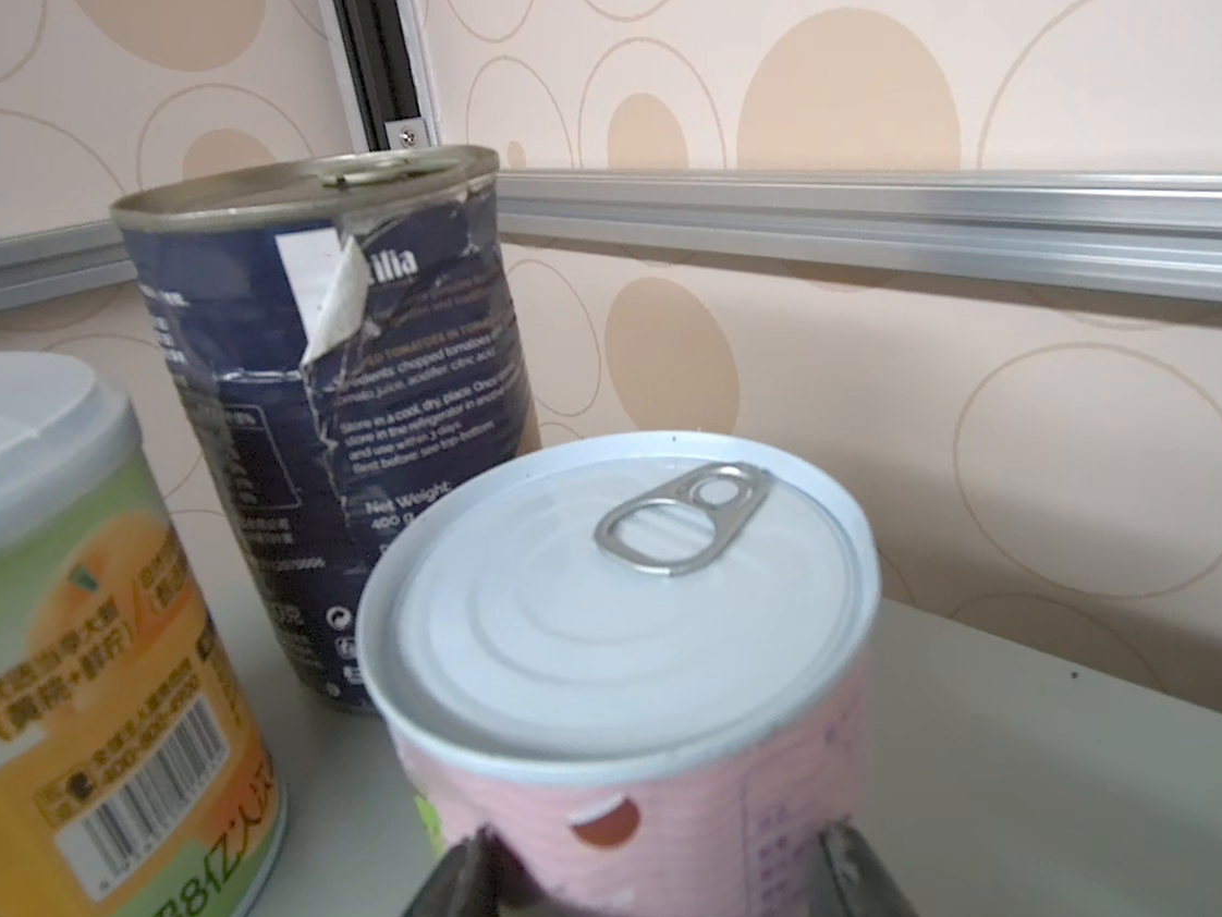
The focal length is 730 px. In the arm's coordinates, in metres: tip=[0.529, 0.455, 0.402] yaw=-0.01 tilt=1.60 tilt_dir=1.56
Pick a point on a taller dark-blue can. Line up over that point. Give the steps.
Taller dark-blue can: at (326, 294)
Going straight down, the gripper lands at: (648, 869)
Gap right in the image ≈ -0.051 m
Gap up in the image ≈ 0.062 m
Image right, in the arm's axes = (cos(yaw), sin(yaw)) = (cos(-0.01), sin(-0.01)) = (1.000, -0.010)
Image up, in the arm's axes = (-sin(yaw), cos(yaw)) = (0.010, 1.000)
Move = gap right * image right + gap up * image up = -0.051 * (1.000, -0.010) + 0.062 * (0.010, 1.000) = (-0.050, 0.063) m
Target = tip + move = (0.529, 0.455) + (-0.050, 0.063) = (0.479, 0.518) m
Length of the move = sqrt((-0.050)^2 + 0.063^2) = 0.080 m
Lined up before the move (within 0.02 m)? 0.080 >= 0.02, so no
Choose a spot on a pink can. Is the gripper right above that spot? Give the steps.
Pink can: at (616, 621)
Going straight down, the gripper lands at: (648, 869)
Gap right in the image ≈ -0.001 m
Gap up in the image ≈ 0.013 m
Image right, in the arm's axes = (cos(yaw), sin(yaw)) = (cos(-0.01), sin(-0.01)) = (1.000, -0.010)
Image up, in the arm's axes = (-sin(yaw), cos(yaw)) = (0.010, 1.000)
Move = gap right * image right + gap up * image up = -0.001 * (1.000, -0.010) + 0.013 * (0.010, 1.000) = (-0.001, 0.013) m
Target = tip + move = (0.529, 0.455) + (-0.001, 0.013) = (0.528, 0.468) m
Length of the move = sqrt((-0.001)^2 + 0.013^2) = 0.013 m
Lined up (within 0.02 m)? 0.013 < 0.02, so yes
